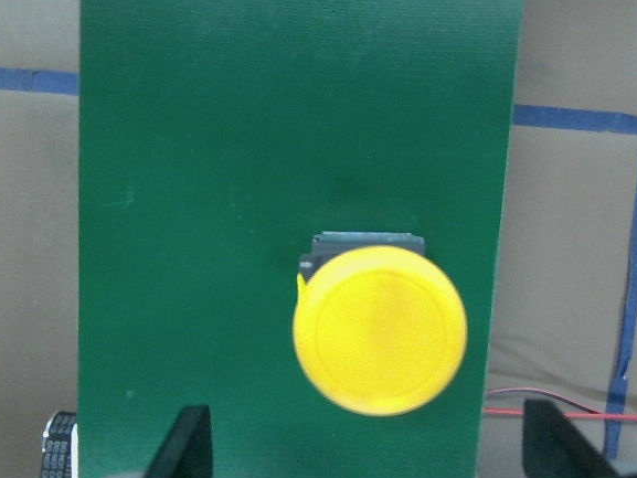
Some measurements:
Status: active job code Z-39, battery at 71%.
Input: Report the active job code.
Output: Z-39
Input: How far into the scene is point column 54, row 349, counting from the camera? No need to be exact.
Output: I'd estimate 26 centimeters.
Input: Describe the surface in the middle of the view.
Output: a flat, dark green board or mat
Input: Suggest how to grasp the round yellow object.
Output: grip it gently by opposite sides of its rim
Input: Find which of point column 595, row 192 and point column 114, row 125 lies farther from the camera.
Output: It's point column 595, row 192.
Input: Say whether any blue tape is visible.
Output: yes, blue strips at both sides
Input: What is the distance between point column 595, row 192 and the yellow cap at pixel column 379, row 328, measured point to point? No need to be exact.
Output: The distance is about 18 centimeters.
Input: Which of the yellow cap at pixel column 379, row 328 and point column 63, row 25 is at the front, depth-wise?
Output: the yellow cap at pixel column 379, row 328
